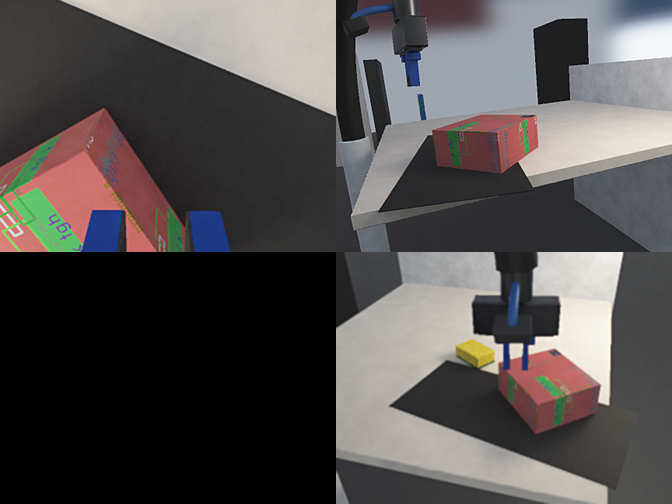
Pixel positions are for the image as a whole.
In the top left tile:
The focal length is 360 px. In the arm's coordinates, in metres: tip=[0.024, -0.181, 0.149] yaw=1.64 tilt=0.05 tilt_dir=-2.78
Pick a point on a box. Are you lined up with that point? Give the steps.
Box: at (38, 240)
Going straight down, the gripper lands at: (159, 91)
Offset right in the picture ≈ -0.085 m
Offset up in the picture ≈ -0.085 m
Picture right, in the arm's axes = (cos(yaw), sin(yaw)) = (cos(1.64), sin(1.64)) = (-0.069, 0.998)
Picture up, in the arm's axes = (-sin(yaw), cos(yaw)) = (-0.998, -0.069)
Move = offset right * picture right + offset up * picture up = -0.085 * (-0.069, 0.998) + (-0.085) * (-0.998, -0.069) = (0.091, -0.079) m
Target = tip + move = (0.024, -0.181) + (0.091, -0.079) = (0.115, -0.260) m
Length of the move = sqrt(0.091^2 + (-0.079)^2) = 0.121 m
Lined up (within 0.02 m)? 0.121 >= 0.02, so no
